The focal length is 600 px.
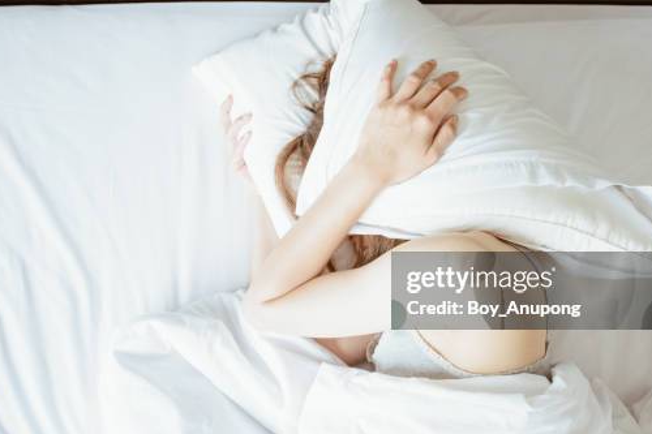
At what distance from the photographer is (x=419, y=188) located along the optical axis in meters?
0.69

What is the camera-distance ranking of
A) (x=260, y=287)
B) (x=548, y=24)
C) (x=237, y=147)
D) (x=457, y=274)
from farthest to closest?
1. (x=548, y=24)
2. (x=237, y=147)
3. (x=260, y=287)
4. (x=457, y=274)

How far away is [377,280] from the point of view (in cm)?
69

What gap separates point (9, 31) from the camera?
105 centimetres

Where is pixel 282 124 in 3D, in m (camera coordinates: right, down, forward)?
(-0.06, -0.14, 0.89)

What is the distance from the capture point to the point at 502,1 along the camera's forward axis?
1.18m

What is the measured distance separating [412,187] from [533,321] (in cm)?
20

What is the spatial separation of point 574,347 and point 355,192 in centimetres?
45

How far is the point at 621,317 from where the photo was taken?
3.00 ft

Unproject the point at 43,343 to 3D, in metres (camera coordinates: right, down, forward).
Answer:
(-0.41, 0.18, 0.88)

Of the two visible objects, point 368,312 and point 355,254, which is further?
point 355,254

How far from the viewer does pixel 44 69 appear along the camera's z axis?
1.02 metres

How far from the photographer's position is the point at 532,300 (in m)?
0.69

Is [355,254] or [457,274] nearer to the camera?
[457,274]

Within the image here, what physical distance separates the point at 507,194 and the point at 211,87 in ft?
1.83

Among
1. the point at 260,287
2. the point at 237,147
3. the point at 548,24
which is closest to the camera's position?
the point at 260,287

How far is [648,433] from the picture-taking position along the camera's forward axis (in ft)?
2.71

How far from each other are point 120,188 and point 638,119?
2.85 ft

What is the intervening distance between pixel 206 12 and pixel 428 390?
78cm

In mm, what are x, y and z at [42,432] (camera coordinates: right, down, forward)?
(-389, 295, 833)

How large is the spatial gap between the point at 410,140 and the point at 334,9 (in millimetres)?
388

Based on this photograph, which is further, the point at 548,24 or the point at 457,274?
the point at 548,24

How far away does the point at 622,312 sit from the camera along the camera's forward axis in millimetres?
913
